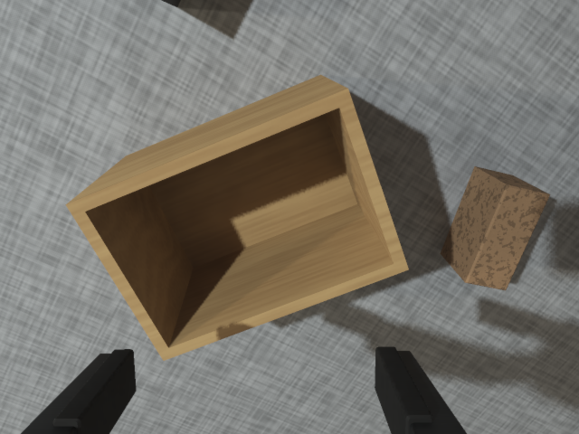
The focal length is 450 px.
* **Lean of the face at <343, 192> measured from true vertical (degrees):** 90
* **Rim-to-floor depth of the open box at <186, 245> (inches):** 3
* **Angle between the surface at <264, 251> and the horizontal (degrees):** 90
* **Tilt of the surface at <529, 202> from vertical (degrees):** 90
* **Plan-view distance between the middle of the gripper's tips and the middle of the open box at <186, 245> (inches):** 1
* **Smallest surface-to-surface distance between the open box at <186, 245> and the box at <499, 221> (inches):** 2
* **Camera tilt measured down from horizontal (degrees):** 69
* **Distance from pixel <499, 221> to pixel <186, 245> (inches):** 6
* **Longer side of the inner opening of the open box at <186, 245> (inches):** 4
